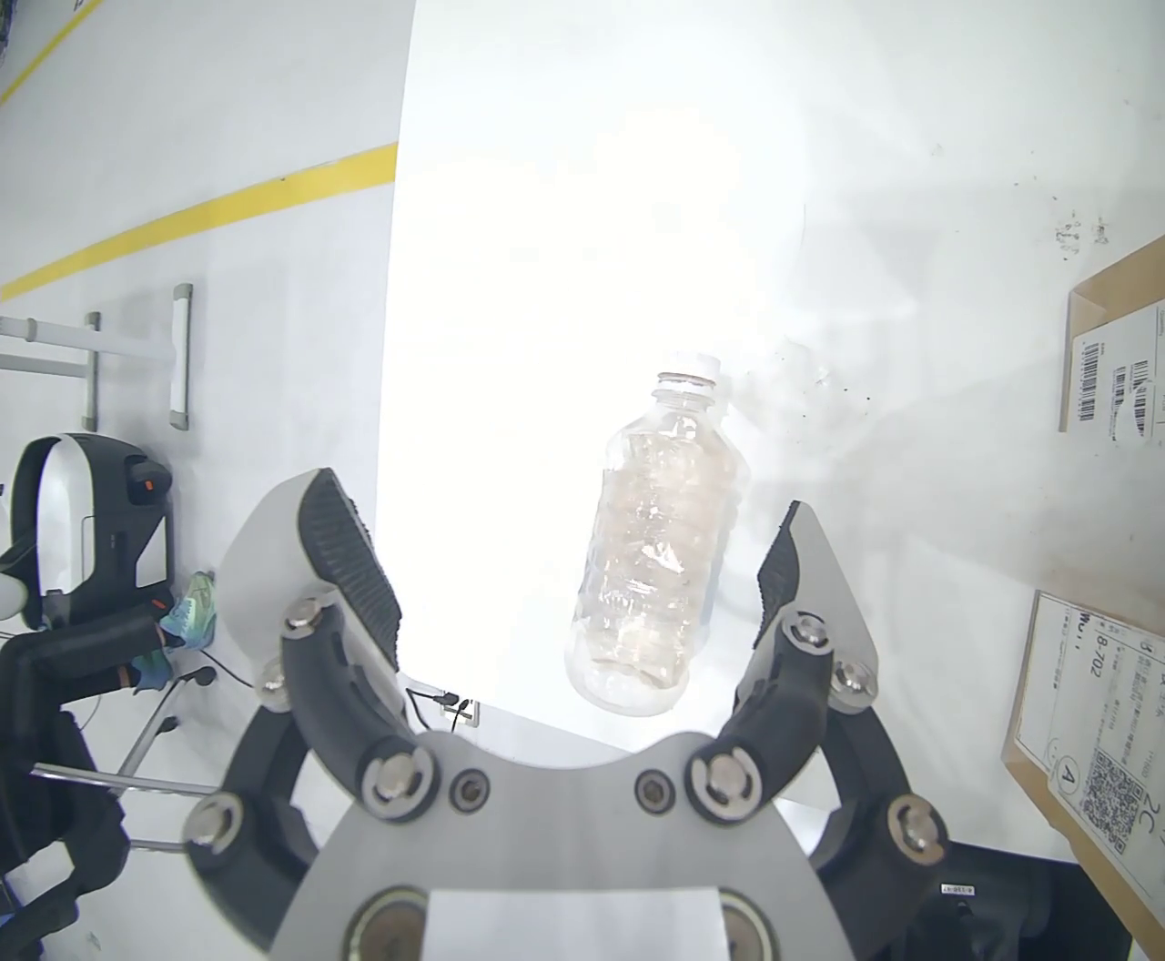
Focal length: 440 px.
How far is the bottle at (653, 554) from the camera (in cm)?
22.0
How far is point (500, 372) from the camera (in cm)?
29.6
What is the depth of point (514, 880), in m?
0.05
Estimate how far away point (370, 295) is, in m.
1.10
